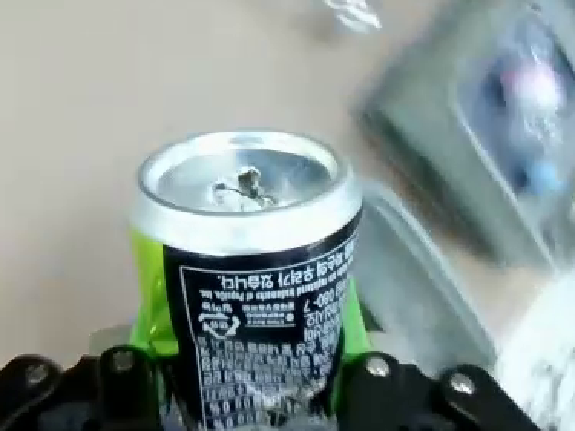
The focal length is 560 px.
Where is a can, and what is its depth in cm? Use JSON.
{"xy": [247, 217], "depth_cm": 10.0}
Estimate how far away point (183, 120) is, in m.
0.414
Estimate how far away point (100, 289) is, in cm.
39.2
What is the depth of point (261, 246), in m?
0.099
